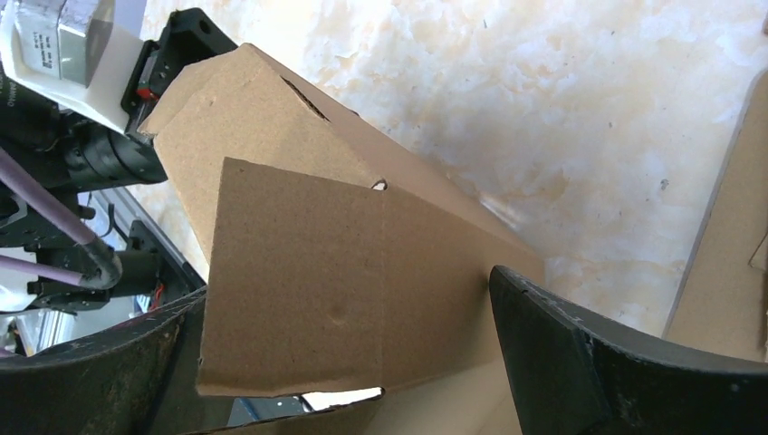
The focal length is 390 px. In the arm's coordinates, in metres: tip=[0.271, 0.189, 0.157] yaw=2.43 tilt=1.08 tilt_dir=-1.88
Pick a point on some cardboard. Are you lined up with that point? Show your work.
Cardboard: at (348, 305)
Where the gripper would land, going straight down: (502, 265)
Error right in the picture ≈ 0.032 m (measured parallel to the ground, though from here the point appears left of the landing spot)
Error up in the picture ≈ -0.004 m
Picture right, in the arm's axes = (cos(yaw), sin(yaw)) = (cos(2.43), sin(2.43)) = (-0.757, 0.653)
Picture up, in the arm's axes = (-sin(yaw), cos(yaw)) = (-0.653, -0.757)
Move = error right × picture right + error up × picture up = 0.032 × (-0.757, 0.653) + (-0.004) × (-0.653, -0.757) = (-0.022, 0.024) m
Goal = tip + move = (0.271, 0.189) + (-0.022, 0.024) = (0.249, 0.213) m
Length of the move = √((-0.022)² + 0.024²) = 0.033 m
Lined up (within 0.02 m)? 0.033 ≥ 0.02, so no
